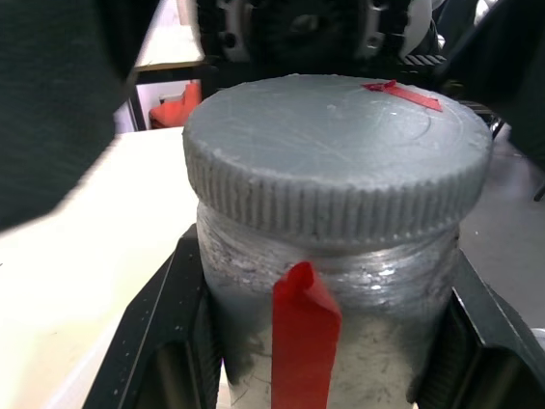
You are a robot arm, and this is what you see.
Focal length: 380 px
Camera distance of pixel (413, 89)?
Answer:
Approx. 7.2 centimeters.
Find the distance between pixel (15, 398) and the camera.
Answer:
Approx. 25.6 centimeters.
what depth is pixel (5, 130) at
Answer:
Approx. 6.3 centimeters.
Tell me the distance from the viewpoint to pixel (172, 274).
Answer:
Approx. 6.9 centimeters.
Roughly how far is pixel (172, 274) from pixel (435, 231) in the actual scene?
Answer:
Approx. 4.5 centimeters.
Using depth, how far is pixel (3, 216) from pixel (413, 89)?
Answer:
Approx. 7.4 centimeters.
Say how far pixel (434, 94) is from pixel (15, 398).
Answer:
Approx. 31.3 centimeters.
